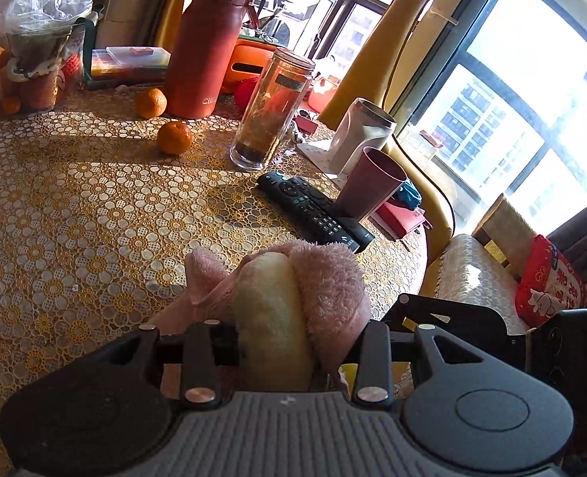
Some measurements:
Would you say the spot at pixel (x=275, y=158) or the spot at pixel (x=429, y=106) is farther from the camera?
the spot at pixel (x=429, y=106)
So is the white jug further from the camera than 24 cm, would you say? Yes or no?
yes
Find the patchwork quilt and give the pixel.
This image doesn't seem to have a patchwork quilt in it.
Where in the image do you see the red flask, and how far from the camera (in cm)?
(x=205, y=55), 38 cm
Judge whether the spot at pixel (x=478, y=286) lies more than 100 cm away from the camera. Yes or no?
no
